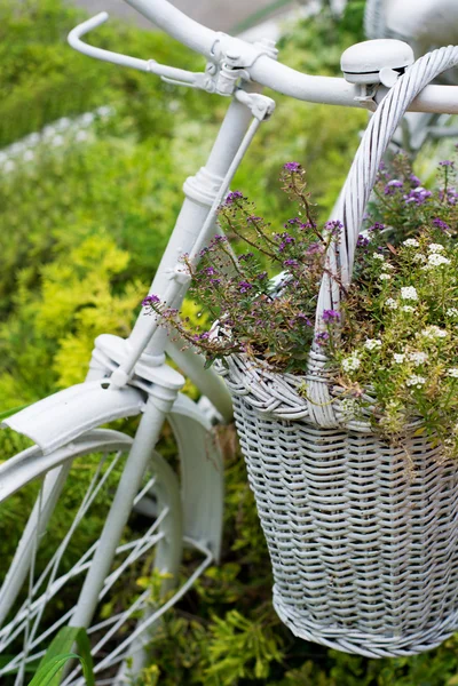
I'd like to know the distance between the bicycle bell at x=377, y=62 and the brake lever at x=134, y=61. 25.2 cm.
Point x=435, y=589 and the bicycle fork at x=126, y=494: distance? 30.6 cm.
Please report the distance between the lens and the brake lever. 111.1 cm.
